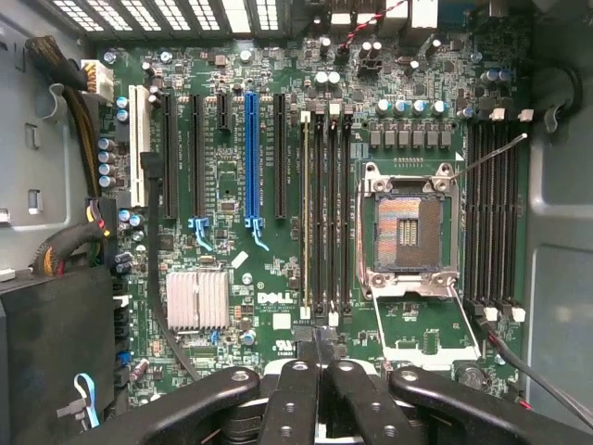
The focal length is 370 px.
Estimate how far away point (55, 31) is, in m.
0.234
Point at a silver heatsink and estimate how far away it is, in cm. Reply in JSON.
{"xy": [196, 299], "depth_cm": 27.2}
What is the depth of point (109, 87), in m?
0.264
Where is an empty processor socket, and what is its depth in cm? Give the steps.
Position in the image: (408, 228)
Edges: (407, 272), (409, 196)
Size in pixels = √((409 - 407)² + (272 - 196)²) = 76 px
True size ≈ 5.7 cm
Depth = focal length × true size / size in pixels = 370 × 5.7 / 76 = 27.8 cm
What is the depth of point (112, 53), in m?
0.268
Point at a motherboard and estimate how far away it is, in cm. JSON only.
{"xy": [277, 270], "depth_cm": 27.8}
